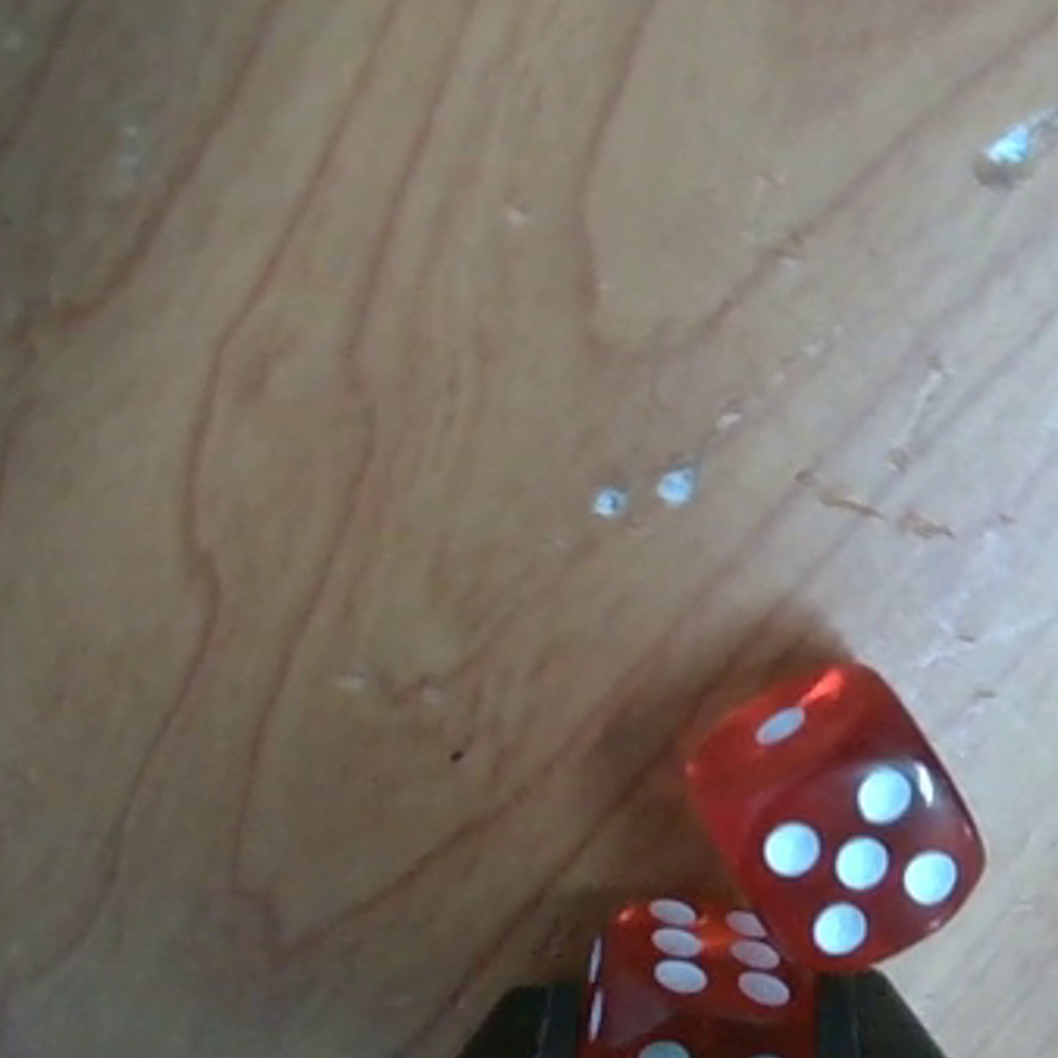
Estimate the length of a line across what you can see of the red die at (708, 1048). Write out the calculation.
True size ≈ 1.6 cm
Edges: (580, 1048), (812, 1048)
Size in the image = 812 - 580 = 232 px
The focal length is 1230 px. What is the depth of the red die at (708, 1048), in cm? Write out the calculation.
Distance from the camera = focal length × true size / size in the image = 1230 × 1.6 / 232 = 8.5 cm
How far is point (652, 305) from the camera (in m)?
0.085
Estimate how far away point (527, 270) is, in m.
0.083
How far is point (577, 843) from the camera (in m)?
0.094
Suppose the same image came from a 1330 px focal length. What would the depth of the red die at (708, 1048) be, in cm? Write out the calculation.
Distance from the camera = focal length × true size / size in the image = 1330 × 1.6 / 232 = 9.2 cm
